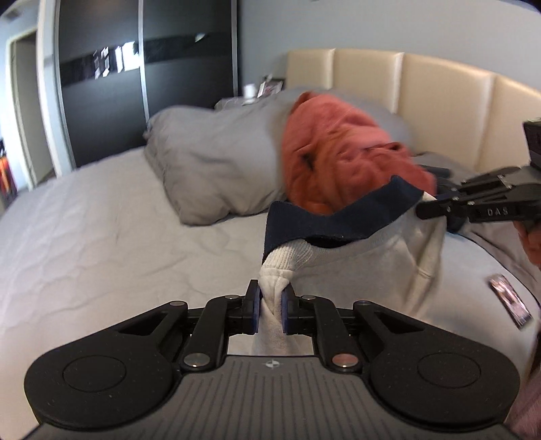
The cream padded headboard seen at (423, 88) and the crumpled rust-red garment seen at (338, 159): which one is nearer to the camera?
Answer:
the crumpled rust-red garment
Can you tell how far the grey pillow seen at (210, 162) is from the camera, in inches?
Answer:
~29.4in
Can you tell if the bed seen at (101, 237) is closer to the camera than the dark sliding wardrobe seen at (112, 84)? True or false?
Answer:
true
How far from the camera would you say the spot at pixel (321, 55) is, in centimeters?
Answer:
~127.9cm
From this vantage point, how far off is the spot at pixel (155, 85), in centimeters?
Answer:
~184.4cm
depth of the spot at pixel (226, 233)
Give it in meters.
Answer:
~0.618m
